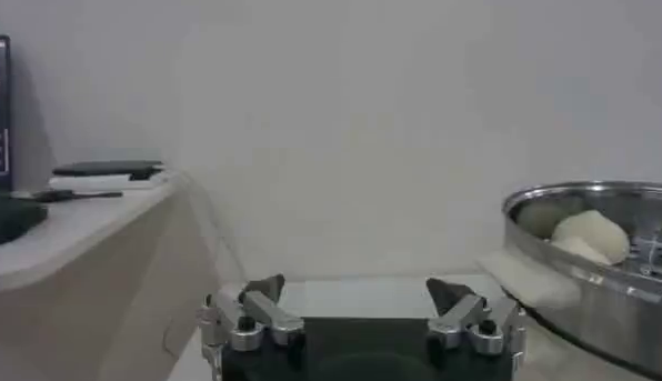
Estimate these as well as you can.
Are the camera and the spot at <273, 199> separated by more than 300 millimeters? yes
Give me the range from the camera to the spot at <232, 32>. 600 millimeters
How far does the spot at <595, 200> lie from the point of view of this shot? 436 millimeters
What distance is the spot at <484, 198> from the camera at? 632 millimeters
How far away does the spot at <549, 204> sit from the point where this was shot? 434 millimeters
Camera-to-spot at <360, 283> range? 647 millimeters
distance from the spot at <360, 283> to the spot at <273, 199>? 214 millimeters
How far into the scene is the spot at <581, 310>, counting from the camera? 267 millimeters
